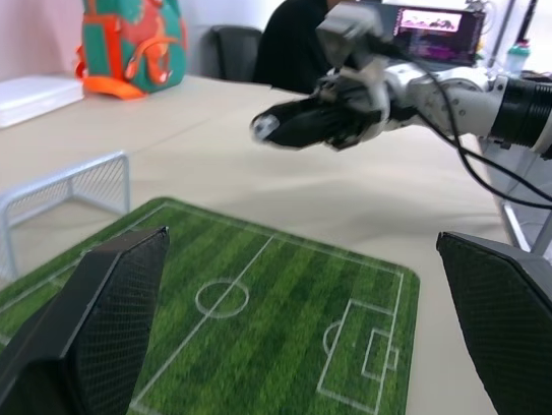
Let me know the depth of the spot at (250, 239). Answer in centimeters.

31.8 cm

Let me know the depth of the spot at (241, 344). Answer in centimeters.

21.8 cm

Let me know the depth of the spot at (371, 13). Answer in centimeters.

32.4 cm

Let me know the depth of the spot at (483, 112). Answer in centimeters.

36.4 cm

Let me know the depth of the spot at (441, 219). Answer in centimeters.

38.4 cm

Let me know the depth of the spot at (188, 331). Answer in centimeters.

22.3 cm

